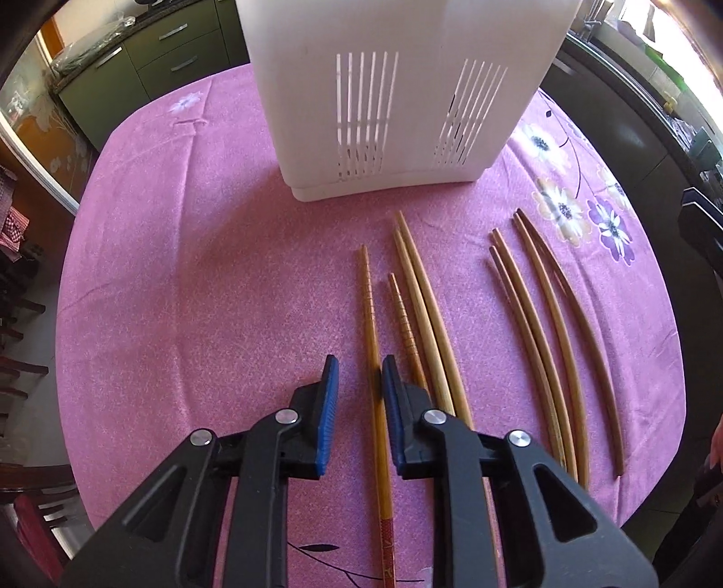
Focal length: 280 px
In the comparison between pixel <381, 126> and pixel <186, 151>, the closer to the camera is pixel <381, 126>.
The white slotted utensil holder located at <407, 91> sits 9 cm from the camera.
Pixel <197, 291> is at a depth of 14 cm.
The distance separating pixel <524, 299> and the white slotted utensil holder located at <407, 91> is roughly 13 cm.
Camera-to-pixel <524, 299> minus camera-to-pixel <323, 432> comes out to 7 cm.
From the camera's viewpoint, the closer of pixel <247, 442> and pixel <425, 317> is pixel <247, 442>.
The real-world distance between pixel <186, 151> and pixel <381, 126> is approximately 18 cm.
